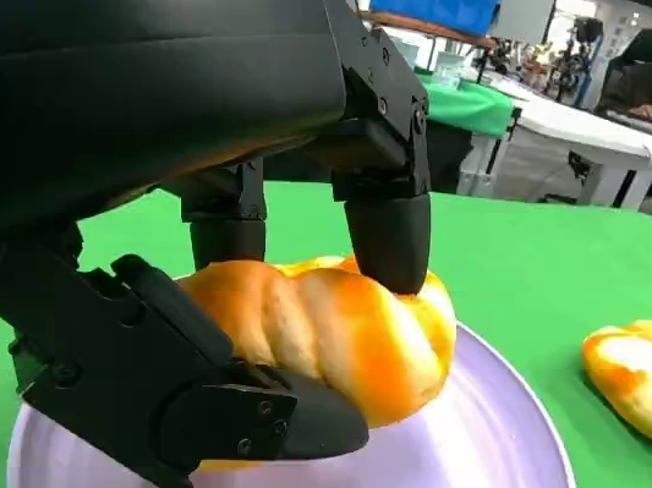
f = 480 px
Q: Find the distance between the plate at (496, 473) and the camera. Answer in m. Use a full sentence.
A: From the viewpoint of this photo, the plate at (496, 473) is 0.183 m away.
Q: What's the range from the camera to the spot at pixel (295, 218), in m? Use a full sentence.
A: Measured from the camera, the spot at pixel (295, 218) is 0.410 m away.
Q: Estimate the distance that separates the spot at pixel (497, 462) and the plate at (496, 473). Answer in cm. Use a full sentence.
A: From the spot at pixel (497, 462) to the plate at (496, 473) it is 0.5 cm.
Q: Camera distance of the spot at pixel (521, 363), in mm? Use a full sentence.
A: The depth of the spot at pixel (521, 363) is 262 mm.
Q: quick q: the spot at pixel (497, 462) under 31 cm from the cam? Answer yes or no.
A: Yes.
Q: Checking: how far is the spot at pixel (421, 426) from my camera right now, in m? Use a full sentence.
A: The spot at pixel (421, 426) is at a depth of 0.203 m.
